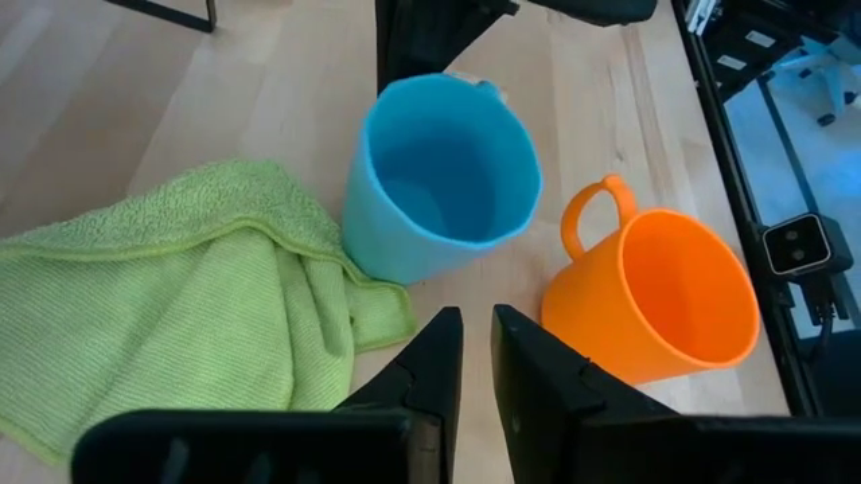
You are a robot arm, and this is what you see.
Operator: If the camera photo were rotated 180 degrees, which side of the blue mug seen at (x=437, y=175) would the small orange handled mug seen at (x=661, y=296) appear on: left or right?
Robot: left
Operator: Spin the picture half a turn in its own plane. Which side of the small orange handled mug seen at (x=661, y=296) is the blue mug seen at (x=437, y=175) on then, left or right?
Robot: right
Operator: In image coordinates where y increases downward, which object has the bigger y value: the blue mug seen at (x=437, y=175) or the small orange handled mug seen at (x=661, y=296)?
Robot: the small orange handled mug
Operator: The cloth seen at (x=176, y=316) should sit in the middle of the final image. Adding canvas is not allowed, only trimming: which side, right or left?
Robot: right
